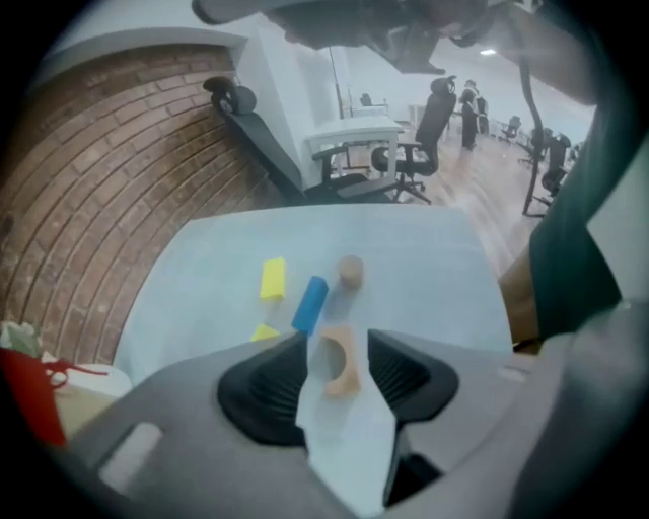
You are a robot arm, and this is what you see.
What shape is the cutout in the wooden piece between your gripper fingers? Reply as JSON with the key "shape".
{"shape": "curved arch"}
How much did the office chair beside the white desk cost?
I can't tell the chair's price from a photo.
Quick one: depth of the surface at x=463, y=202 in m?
The z-distance from the camera to the surface at x=463, y=202 is 1.300 meters.
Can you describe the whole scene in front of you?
A pale table holds a few colourful and wood-toned blocks, with my dark gripper fingers reaching in from the bottom of the view. Beyond the table are a brick wall on the left, office chairs, a white desk and people standing in the background of a bright room.
